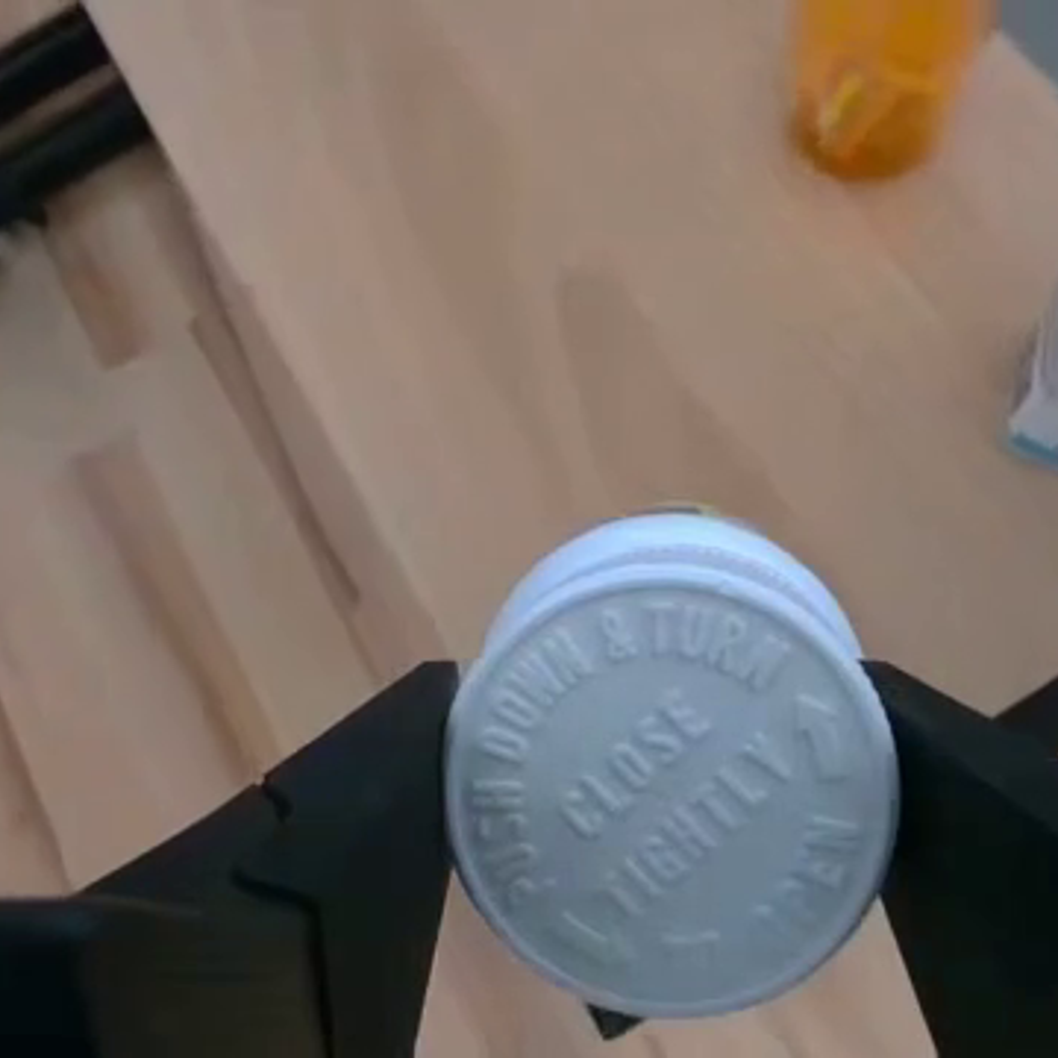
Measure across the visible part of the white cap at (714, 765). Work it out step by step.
Physical span ≈ 4.1 cm
Edges: (448, 765), (894, 765)
Span in the image = 894 - 448 = 446 px
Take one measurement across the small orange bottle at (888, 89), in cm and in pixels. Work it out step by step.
Physical span ≈ 3.6 cm
Edges: (794, 89), (956, 89)
Span in the image = 956 - 794 = 162 px
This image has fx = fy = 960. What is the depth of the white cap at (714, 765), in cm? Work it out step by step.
Depth = focal length × physical span / span in the image = 960 × 4.1 / 446 = 8.8 cm
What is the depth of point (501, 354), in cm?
23.2
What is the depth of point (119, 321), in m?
0.42
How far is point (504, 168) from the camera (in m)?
0.25
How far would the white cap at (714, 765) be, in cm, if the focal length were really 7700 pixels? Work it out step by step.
Depth = focal length × physical span / span in the image = 7700 × 4.1 / 446 = 70.8 cm
